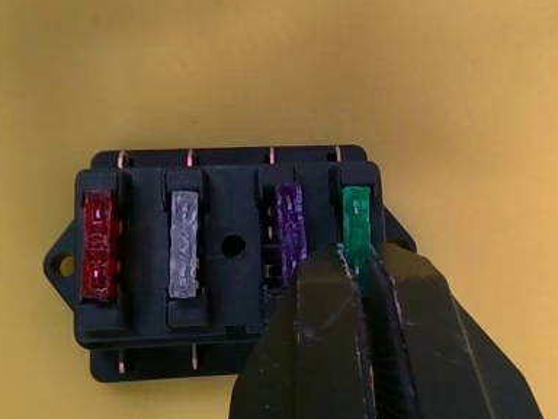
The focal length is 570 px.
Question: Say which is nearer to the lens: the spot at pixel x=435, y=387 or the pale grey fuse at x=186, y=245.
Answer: the spot at pixel x=435, y=387

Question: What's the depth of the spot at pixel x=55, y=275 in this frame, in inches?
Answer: 4.9 in

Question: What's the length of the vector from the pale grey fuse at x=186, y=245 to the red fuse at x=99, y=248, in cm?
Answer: 1.7 cm

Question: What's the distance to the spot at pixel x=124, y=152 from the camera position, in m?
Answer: 0.129 m

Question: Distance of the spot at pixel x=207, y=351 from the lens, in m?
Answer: 0.125 m

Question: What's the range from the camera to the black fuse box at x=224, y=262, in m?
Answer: 0.118 m

